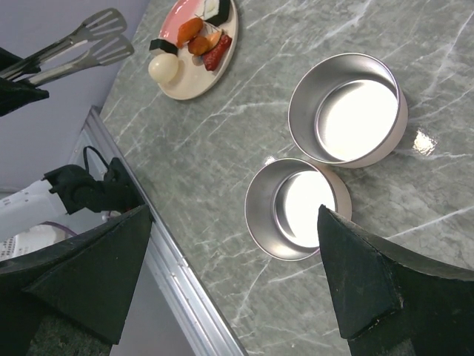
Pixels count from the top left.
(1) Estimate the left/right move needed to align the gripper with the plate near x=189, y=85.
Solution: 9.4 cm left
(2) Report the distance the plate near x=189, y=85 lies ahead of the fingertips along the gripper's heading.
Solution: about 38.1 cm
